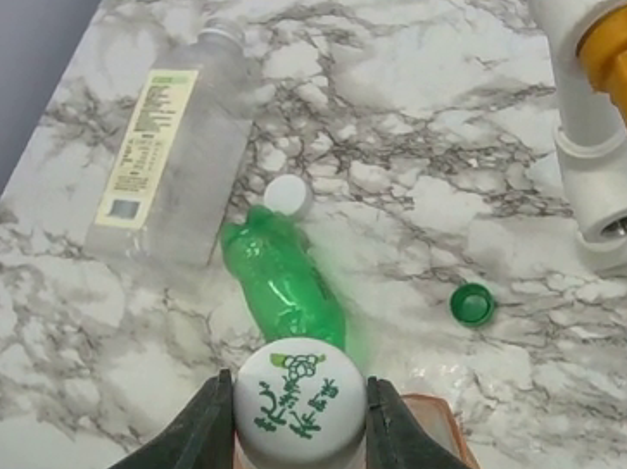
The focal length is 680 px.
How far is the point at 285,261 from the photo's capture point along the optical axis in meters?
0.494

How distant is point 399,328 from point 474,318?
0.056m

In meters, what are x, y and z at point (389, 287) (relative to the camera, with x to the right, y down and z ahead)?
(0.058, 0.040, 0.512)

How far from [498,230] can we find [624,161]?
0.186 m

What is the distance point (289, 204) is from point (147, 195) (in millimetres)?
112

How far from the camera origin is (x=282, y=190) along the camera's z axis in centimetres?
57.0

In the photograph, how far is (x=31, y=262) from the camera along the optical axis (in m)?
0.666

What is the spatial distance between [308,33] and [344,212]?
0.188 meters

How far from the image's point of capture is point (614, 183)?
311 millimetres

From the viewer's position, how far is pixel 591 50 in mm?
190

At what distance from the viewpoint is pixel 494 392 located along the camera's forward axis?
1.485ft

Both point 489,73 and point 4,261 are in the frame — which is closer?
point 489,73

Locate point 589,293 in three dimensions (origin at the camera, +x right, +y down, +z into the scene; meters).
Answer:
(0.188, 0.040, 0.454)

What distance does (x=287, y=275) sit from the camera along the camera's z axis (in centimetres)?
48.8

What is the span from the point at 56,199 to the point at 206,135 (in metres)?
0.211

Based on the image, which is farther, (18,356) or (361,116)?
(18,356)

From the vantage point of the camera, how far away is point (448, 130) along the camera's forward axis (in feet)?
1.785

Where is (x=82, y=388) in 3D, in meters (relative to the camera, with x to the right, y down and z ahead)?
(-0.203, 0.135, 0.586)

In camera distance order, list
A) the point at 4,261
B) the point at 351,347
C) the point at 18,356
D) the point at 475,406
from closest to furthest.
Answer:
the point at 475,406, the point at 351,347, the point at 18,356, the point at 4,261

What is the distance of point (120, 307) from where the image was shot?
60.3 centimetres

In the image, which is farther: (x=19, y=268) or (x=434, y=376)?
(x=19, y=268)

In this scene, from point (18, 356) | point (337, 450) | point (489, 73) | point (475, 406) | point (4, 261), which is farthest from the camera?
point (4, 261)

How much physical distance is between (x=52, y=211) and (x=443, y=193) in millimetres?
389
